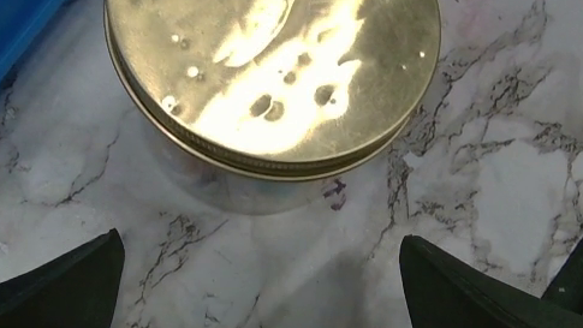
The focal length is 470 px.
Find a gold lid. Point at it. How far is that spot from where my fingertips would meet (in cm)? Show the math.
Where the fingertips would meet: pixel (260, 247), depth ≈ 14.9 cm
Gold lid: pixel (273, 19), depth ≈ 10.9 cm
Ahead = object depth - fingertip depth = 10.9 - 14.9 = -4.0 cm
Right of the fingertips ≈ 0.5 cm
Down from the fingertips ≈ -5.8 cm
Distance = √(ahead² + right² + down²) = √((-4.0)² + 0.5² + (-5.8)²) = 7.1 cm
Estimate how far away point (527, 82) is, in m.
0.204
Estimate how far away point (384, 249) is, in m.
0.172
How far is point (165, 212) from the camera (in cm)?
15.9
